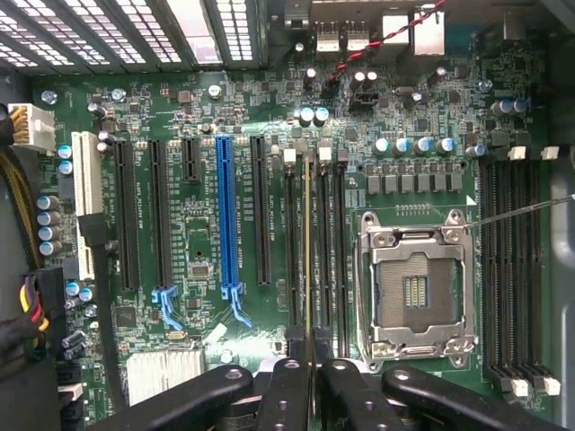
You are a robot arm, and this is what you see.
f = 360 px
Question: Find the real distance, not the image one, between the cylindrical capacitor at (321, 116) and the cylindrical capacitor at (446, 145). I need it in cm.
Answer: 7.9

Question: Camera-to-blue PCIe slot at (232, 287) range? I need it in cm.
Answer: 21.1

